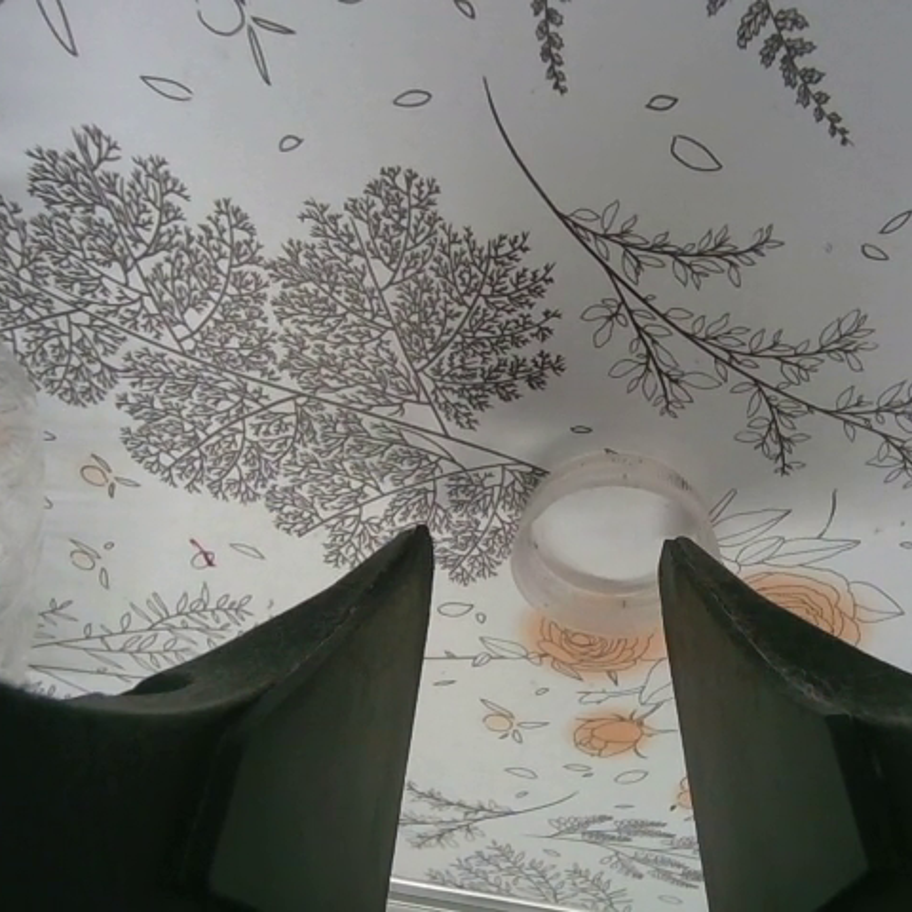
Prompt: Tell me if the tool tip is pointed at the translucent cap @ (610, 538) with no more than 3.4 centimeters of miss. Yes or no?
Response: Yes.

